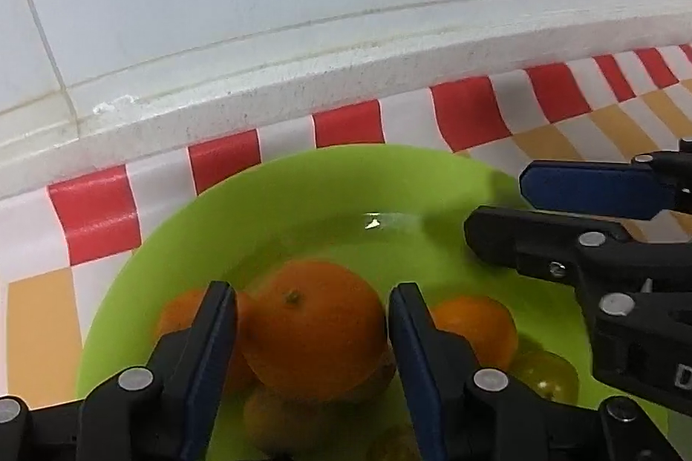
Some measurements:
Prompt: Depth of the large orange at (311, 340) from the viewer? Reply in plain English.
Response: From the lens, the large orange at (311, 340) is about 9.9 centimeters away.

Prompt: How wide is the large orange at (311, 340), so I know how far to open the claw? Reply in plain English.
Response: The large orange at (311, 340) has a width of 3.6 centimeters.

